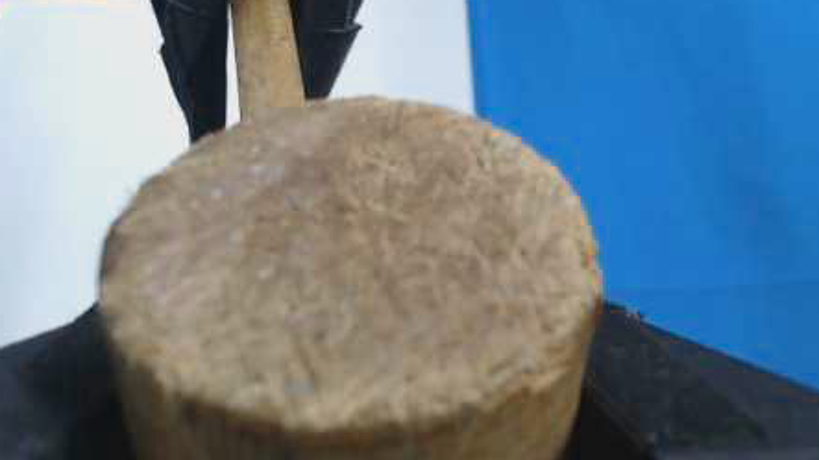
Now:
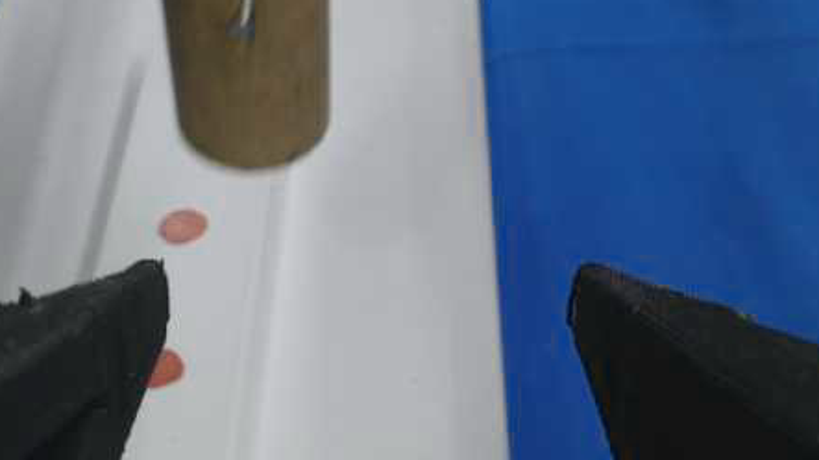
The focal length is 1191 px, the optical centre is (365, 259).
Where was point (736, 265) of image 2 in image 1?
out of view
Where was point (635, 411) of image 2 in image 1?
on the gripper
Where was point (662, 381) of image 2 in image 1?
on the gripper
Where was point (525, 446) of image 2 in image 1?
out of view
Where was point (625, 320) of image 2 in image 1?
on the gripper
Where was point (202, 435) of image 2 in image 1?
out of view
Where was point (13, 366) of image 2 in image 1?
on the gripper
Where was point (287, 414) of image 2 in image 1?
out of view
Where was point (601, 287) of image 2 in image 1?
on the gripper
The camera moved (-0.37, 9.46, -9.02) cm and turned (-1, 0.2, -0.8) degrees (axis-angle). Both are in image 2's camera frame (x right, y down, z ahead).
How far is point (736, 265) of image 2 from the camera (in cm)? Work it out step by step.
Same point in image 1: out of view, so can't triangulate
Estimated depth ≈ 43.0 cm
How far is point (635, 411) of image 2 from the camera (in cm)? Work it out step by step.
Same point in image 1: it moves with the camera, so can't triangulate
Estimated depth ≈ 14.3 cm
